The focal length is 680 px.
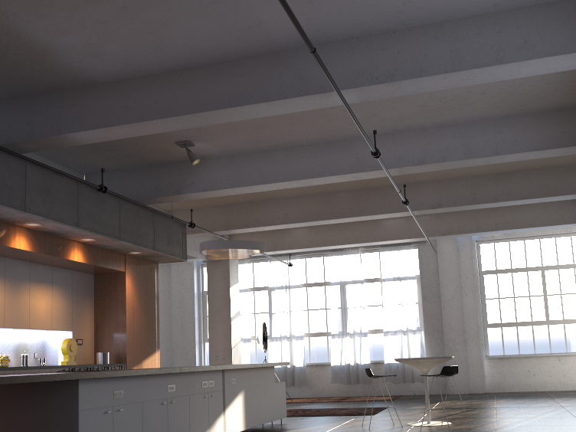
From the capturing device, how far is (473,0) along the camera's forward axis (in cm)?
596

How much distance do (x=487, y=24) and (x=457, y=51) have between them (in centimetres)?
35

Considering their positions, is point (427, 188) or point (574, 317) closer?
point (427, 188)

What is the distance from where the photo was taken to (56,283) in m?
9.55

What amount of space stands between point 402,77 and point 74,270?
5907mm

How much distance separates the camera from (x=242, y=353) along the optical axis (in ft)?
59.4

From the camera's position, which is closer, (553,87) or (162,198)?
(553,87)

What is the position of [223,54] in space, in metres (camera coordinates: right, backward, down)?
(-0.63, -6.73, -1.57)

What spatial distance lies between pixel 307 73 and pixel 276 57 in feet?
1.24

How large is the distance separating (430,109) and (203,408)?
452cm

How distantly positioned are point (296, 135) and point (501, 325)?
9.81 meters

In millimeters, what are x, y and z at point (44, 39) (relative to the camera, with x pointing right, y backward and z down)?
(-2224, -6267, -1602)

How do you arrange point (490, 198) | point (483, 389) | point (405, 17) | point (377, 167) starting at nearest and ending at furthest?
point (405, 17)
point (377, 167)
point (490, 198)
point (483, 389)

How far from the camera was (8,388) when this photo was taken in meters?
5.51

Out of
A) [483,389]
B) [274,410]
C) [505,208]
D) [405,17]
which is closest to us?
[405,17]

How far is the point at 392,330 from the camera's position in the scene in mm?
17038

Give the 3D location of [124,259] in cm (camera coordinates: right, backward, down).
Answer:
(-252, -1038, 67)

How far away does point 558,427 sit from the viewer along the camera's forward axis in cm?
846

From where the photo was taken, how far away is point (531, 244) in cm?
1683

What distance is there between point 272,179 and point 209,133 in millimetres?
1195

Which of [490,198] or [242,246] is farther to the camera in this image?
[490,198]

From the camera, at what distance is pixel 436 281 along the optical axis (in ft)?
55.9

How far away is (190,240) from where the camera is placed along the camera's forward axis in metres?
14.1
